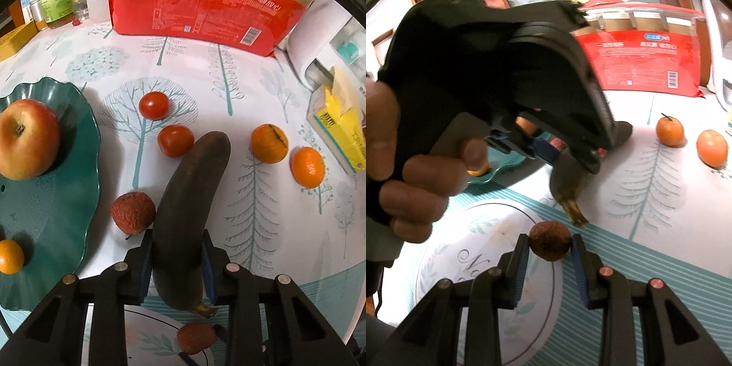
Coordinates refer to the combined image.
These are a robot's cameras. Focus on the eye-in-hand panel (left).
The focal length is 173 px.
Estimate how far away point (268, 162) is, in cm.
14.9
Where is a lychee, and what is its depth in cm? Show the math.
Pixel: (133, 212)
Edge pixels: (115, 224), (152, 200)
Apparent size = sqrt((152 - 115)^2 + (224 - 200)^2) = 44 px
True size ≈ 3.0 cm
Distance from the camera = focal length * true size / apparent size = 173 * 3.0 / 44 = 11.8 cm
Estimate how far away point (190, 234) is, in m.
0.10
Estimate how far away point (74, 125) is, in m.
0.12
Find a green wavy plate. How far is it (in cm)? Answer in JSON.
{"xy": [56, 202], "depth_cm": 12.0}
